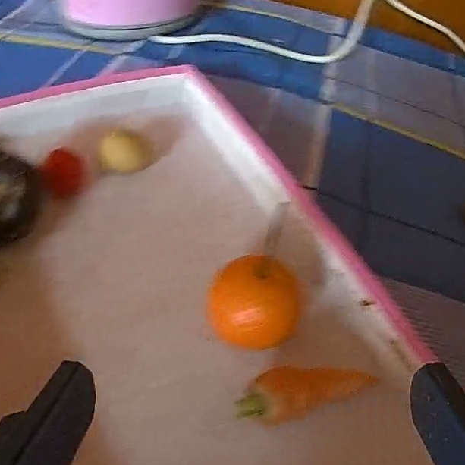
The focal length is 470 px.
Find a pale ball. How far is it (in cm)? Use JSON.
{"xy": [124, 151], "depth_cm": 25.4}
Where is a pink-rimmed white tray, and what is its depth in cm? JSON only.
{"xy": [256, 156], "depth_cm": 25.6}
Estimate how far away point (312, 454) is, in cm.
17.2
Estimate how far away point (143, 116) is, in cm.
30.2
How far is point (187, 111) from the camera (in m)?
0.31
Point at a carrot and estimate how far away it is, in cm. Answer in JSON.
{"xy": [306, 390], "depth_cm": 17.4}
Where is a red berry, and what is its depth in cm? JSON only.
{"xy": [63, 170], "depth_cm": 23.5}
